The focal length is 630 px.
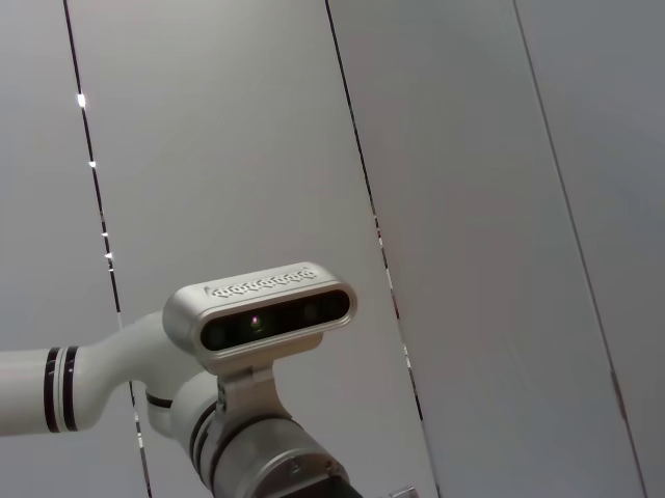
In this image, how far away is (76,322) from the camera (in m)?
0.83

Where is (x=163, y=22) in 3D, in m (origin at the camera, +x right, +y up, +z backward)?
(-0.262, 0.342, -0.948)

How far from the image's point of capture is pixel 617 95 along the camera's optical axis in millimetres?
564

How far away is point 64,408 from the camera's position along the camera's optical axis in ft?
1.28

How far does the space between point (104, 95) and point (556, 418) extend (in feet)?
2.39

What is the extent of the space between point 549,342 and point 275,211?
0.45m

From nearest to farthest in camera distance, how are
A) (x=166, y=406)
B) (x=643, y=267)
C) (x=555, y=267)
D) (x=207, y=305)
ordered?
(x=207, y=305), (x=166, y=406), (x=643, y=267), (x=555, y=267)

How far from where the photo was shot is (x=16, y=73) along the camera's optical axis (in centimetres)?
86.3

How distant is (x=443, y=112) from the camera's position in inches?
31.64

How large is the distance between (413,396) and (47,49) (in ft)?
2.40

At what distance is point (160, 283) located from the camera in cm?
87.8

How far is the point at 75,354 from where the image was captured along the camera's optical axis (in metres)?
0.40

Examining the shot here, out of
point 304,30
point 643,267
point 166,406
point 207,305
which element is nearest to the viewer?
point 207,305

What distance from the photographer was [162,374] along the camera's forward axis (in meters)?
0.37

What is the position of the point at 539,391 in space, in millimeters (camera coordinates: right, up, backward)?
(228, -161, -722)

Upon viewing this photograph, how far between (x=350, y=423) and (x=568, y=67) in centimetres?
57.9

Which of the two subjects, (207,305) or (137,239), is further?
(137,239)

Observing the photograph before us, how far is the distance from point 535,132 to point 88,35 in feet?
2.10

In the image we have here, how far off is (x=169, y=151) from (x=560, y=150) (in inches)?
21.58

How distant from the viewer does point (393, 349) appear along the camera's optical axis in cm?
98.2

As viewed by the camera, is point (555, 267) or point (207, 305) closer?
point (207, 305)

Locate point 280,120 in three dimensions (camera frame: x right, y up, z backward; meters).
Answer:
(-0.093, 0.204, -0.986)

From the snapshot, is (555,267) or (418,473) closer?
(555,267)
